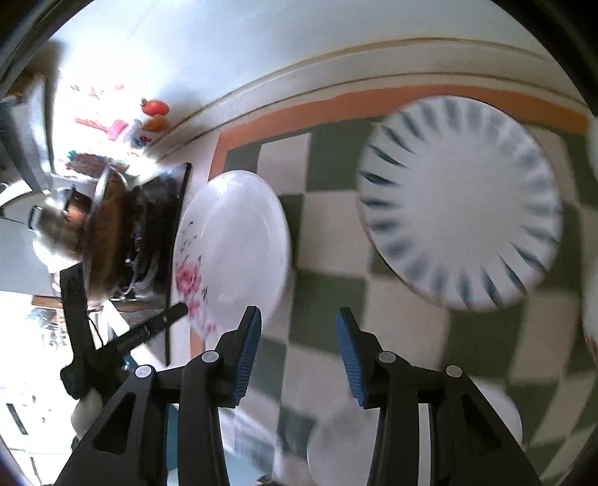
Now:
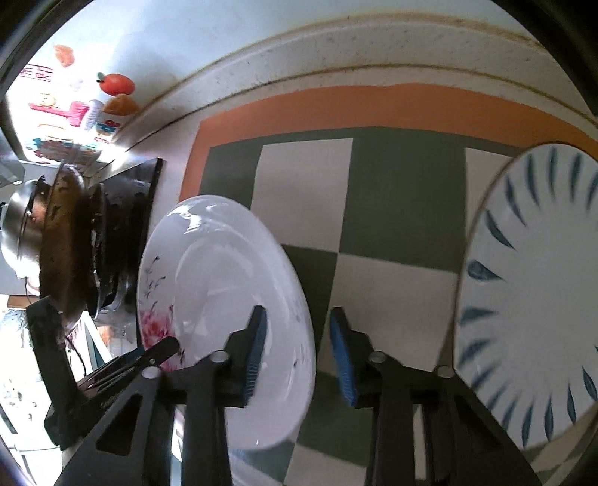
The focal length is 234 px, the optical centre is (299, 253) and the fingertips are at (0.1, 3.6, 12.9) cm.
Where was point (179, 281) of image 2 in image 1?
[207, 239]
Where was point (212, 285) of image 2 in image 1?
[232, 238]
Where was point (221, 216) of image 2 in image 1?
[242, 186]
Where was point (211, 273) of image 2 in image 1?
[232, 230]
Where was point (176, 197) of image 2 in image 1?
[204, 186]
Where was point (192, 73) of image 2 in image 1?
[212, 101]
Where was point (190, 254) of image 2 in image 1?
[217, 217]
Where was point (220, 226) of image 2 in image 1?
[241, 194]
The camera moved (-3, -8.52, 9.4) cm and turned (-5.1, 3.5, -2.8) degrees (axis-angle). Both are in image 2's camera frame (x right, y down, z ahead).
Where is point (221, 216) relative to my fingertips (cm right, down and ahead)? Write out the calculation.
Same point in image 1: (242, 186)
Lens distortion: too large to triangulate
Depth: about 15.6 cm
Right of the camera: about -5.5 cm
Down from the camera: about -2.6 cm
Offset = (right, down, depth) - fingertips = (-5.5, -2.6, 15.6) - (0.1, 3.6, 12.9) = (-5.6, -6.2, 2.7) cm
Between the fingers? no
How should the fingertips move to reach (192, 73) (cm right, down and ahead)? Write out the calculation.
Same point in image 1: (212, 101)
Lens distortion: too large to triangulate
Depth: about 17.9 cm
Right of the camera: about -11.8 cm
Down from the camera: about -20.0 cm
Offset = (right, down, depth) - fingertips = (-11.8, -20.0, 17.9) - (0.1, 3.6, 12.9) = (-11.9, -23.6, 5.0) cm
Between the fingers? no
